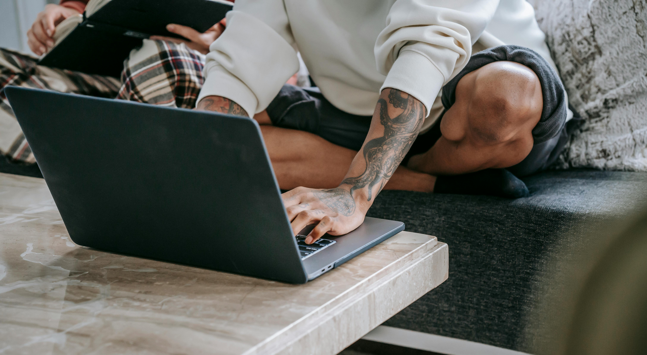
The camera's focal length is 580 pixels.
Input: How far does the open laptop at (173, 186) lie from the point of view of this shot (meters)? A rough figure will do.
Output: 0.73 meters.
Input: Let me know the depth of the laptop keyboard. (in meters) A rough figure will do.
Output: 0.84 meters.
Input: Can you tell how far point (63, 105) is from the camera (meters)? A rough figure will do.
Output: 0.74 meters.
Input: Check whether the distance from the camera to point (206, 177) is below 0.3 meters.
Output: No.
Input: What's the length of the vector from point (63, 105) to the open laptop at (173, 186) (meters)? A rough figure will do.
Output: 0.18 meters.
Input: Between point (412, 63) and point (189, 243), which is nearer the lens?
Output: Point (189, 243).
